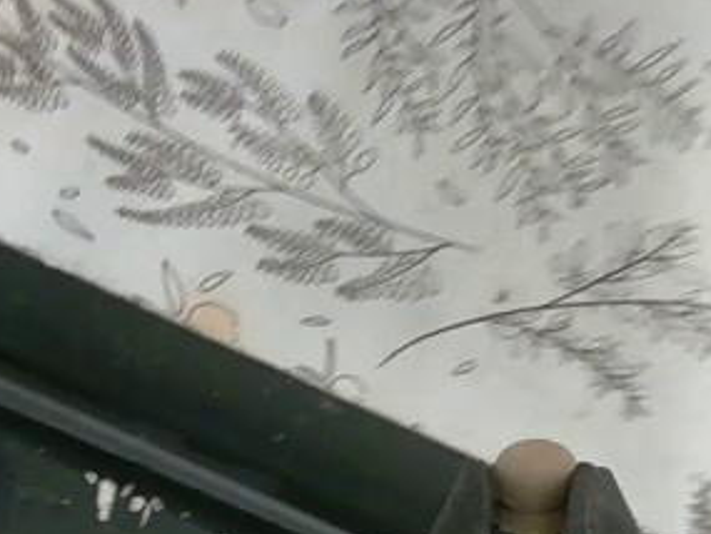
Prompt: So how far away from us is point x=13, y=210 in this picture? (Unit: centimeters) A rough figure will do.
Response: 23

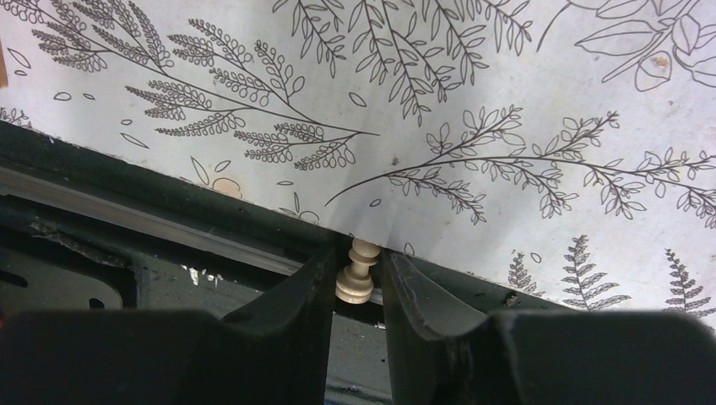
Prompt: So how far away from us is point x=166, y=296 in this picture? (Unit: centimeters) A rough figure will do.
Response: 15

